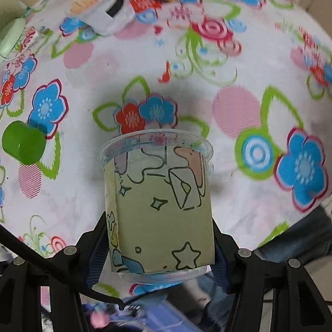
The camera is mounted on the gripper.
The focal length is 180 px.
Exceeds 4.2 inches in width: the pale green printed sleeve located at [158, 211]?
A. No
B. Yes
A.
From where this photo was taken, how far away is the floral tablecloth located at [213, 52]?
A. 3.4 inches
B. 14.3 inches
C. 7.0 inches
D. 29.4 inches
C.
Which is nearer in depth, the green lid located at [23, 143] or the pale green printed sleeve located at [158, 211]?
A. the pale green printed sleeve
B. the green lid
A.
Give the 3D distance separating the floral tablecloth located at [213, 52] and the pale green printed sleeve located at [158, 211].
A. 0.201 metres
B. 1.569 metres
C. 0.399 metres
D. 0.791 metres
A.
